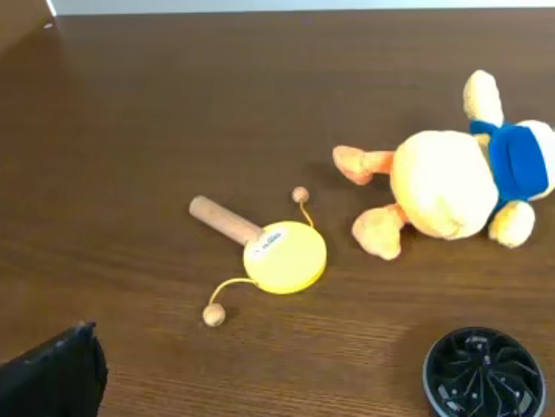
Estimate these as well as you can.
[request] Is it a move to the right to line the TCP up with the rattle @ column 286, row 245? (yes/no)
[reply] No.
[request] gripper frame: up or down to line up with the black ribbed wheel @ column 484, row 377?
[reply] Down.
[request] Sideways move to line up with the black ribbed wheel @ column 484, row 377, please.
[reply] Right by 2.4 inches.
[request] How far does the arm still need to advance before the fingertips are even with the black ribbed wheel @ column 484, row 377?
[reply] 3.4 inches.
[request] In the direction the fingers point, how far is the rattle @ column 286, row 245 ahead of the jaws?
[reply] 7.4 inches.
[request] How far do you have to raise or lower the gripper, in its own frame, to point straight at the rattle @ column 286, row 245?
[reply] Down by 4.0 inches.
